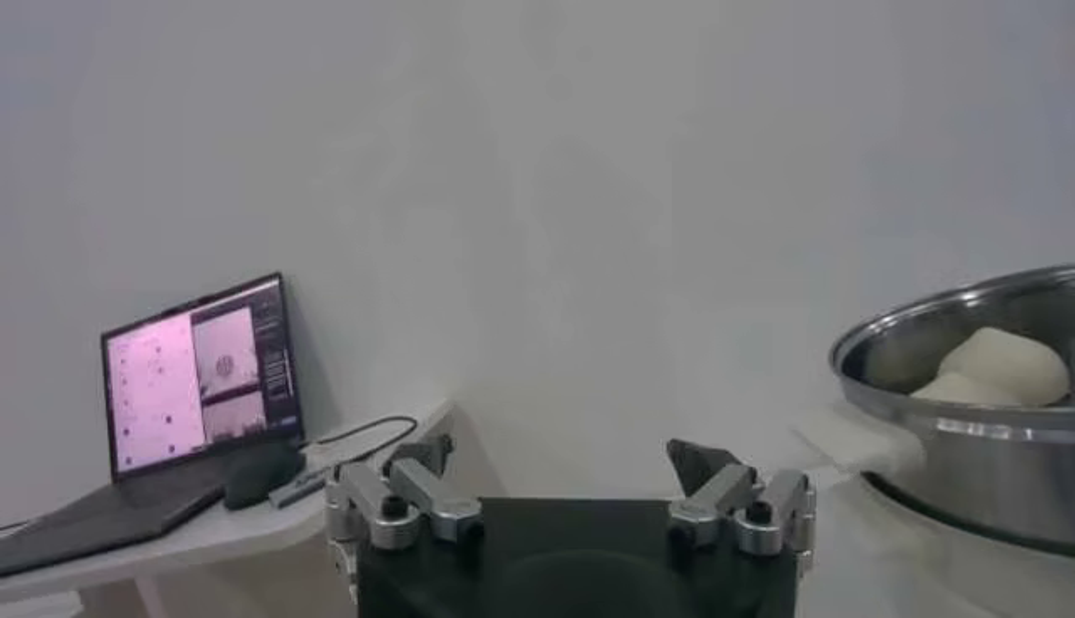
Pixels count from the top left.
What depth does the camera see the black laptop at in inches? 34.0
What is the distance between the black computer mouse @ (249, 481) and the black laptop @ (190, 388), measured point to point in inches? 15.0
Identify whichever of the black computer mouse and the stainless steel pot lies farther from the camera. black computer mouse
